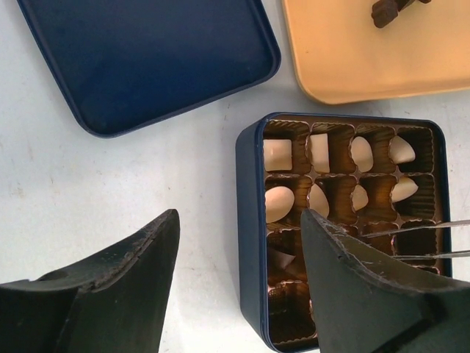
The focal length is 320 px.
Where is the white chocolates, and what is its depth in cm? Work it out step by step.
Position in the image: (278, 202)
Opposite edges: (279, 186), (279, 220)
Apparent size = 220 - 186 = 34 px
Actual size ≈ 2.9 cm
Depth = focal length × actual size / apparent size = 320 × 2.9 / 34 = 27.3 cm
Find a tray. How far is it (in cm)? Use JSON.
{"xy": [408, 59], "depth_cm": 35.1}
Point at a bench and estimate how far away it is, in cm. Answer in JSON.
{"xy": [41, 206], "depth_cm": 23.9}
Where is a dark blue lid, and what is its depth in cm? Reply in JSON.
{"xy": [151, 59], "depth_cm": 26.7}
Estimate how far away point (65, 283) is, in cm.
6.6
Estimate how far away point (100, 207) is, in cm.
25.2
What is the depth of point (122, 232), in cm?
25.6
